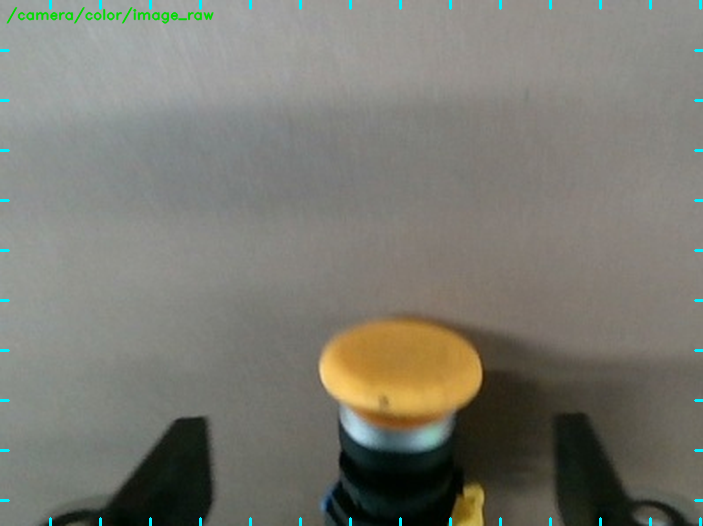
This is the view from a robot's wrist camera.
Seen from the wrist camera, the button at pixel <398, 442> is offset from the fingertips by 0.4 cm to the right.
